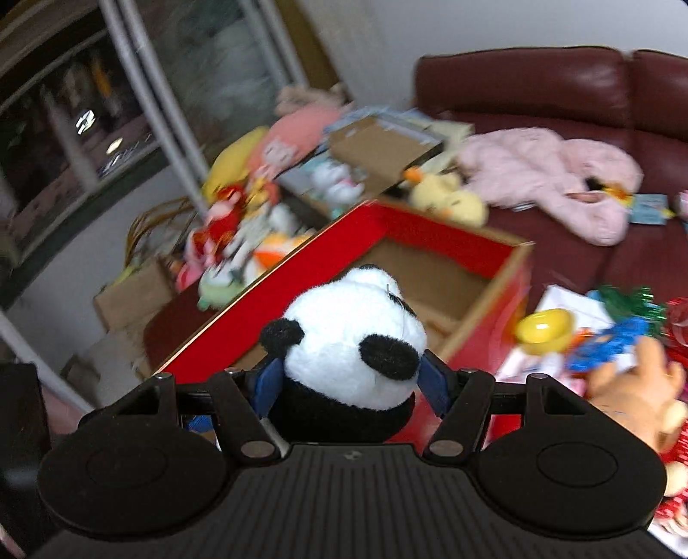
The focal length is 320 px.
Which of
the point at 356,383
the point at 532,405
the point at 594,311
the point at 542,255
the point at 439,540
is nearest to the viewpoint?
the point at 439,540

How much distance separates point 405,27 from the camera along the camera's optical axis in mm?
1210

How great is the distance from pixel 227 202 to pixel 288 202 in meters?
0.188

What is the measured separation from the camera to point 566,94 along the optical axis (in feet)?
2.400

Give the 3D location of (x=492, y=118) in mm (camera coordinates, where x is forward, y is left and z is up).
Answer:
(994, -507, 585)

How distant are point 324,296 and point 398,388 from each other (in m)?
0.048

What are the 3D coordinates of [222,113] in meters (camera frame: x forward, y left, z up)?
(1.413, 0.675, 0.856)

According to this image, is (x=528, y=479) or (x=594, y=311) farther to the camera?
(x=594, y=311)

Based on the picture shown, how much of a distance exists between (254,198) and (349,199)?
28.8 centimetres

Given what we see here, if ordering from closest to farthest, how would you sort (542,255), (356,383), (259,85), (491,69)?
(356,383) → (542,255) → (491,69) → (259,85)

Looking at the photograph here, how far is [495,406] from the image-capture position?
0.083 metres

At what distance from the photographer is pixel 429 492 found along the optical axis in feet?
0.146

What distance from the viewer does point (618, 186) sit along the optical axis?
2.154 feet

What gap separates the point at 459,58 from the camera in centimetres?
101.5

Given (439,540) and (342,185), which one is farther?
(342,185)

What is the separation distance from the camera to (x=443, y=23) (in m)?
1.065

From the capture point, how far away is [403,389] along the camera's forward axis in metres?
0.124

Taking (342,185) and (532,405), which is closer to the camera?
(532,405)

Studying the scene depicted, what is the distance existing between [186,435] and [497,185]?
87.0 cm

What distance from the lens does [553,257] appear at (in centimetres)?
61.7

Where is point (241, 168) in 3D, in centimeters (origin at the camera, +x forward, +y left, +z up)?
(114.0, 43.0, 42.7)

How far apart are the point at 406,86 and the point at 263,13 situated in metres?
0.881

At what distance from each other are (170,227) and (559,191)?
6.095 ft
